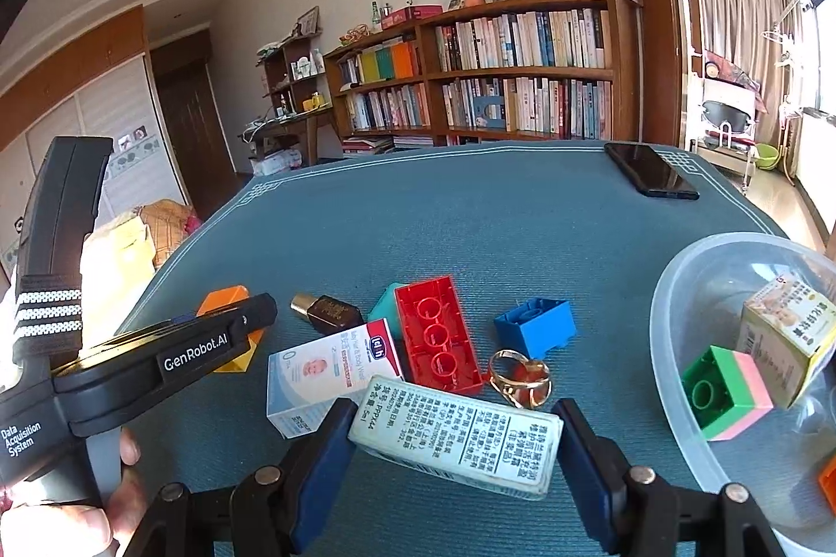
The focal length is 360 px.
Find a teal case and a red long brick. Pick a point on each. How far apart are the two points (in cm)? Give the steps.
Teal case: pixel (383, 302), depth ≈ 22.0 cm
Red long brick: pixel (437, 337), depth ≈ 17.9 cm
Difference across the image ≈ 4.1 cm
Depth difference = 22.0 − 17.9 = 4.1 cm
Distance = √(difference across the image² + depth difference²) = √(4.1² + 4.1²) = 5.8 cm
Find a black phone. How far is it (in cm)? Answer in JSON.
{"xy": [650, 170], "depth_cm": 35.4}
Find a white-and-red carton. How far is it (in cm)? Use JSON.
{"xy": [334, 374], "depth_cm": 17.1}
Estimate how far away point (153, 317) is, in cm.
28.3
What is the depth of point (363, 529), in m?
0.132
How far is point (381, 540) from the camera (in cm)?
12.8
